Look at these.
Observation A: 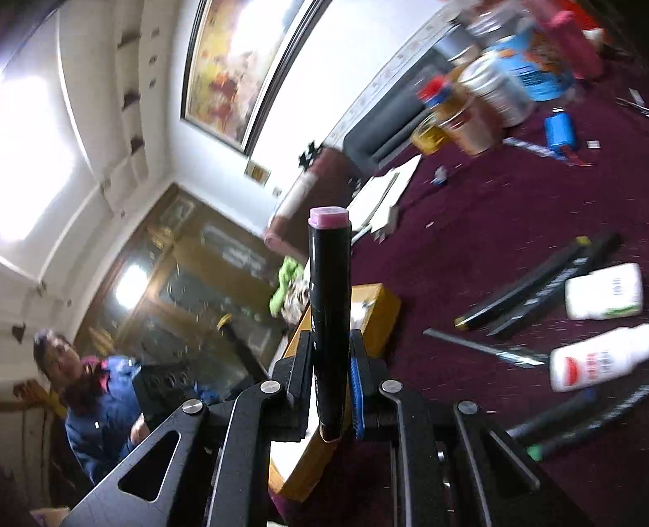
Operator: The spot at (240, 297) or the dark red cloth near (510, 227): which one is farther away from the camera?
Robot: spot at (240, 297)
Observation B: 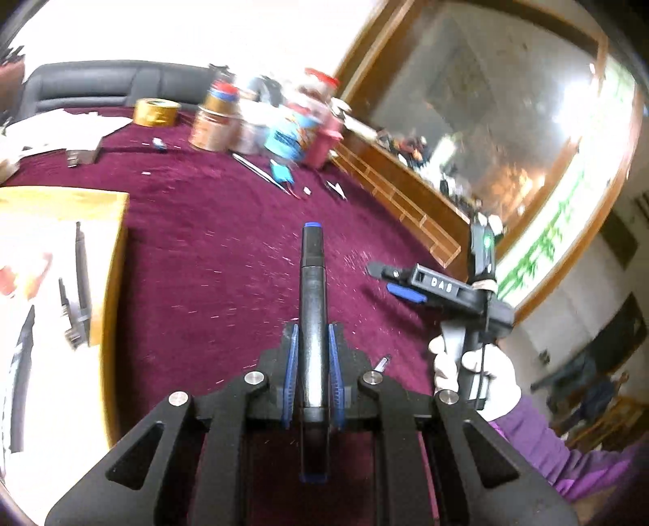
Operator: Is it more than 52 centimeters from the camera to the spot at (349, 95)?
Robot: Yes.
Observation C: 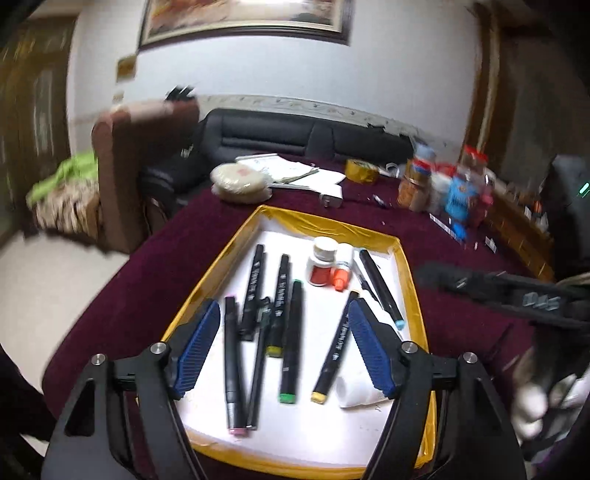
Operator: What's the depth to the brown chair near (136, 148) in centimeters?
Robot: 101.4
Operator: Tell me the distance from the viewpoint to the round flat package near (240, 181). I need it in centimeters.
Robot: 40.0
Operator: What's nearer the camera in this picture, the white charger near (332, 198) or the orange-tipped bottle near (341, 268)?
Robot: orange-tipped bottle
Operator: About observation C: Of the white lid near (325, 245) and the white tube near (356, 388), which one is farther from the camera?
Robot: white lid
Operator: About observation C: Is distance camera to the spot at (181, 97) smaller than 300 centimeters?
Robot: Yes.
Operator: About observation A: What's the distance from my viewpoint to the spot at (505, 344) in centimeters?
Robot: 15.7
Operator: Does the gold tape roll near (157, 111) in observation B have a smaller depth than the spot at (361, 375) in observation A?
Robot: No.
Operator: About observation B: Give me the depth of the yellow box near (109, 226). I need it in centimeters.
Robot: 17.9
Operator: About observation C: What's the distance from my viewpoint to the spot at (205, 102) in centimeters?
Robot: 154.8
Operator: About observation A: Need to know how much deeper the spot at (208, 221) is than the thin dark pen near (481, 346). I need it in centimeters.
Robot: 312.1
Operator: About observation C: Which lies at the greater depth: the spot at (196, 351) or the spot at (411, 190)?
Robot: spot at (411, 190)
